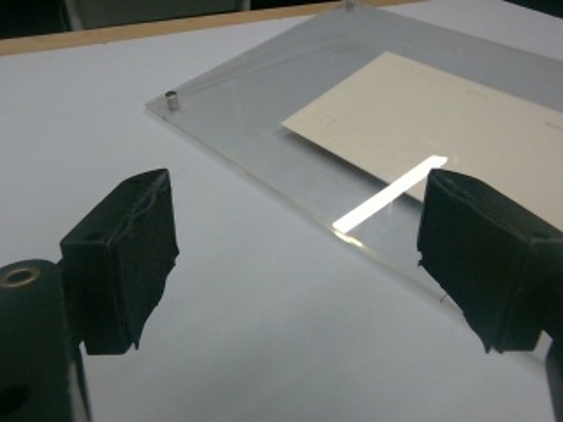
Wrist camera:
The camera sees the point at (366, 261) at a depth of 18.5 centimetres.
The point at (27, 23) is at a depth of 144.3 centimetres.
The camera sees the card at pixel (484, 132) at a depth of 29.0 centimetres.
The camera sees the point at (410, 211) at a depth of 21.4 centimetres.
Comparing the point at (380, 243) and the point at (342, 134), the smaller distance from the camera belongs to the point at (380, 243).
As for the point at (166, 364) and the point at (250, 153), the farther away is the point at (250, 153).
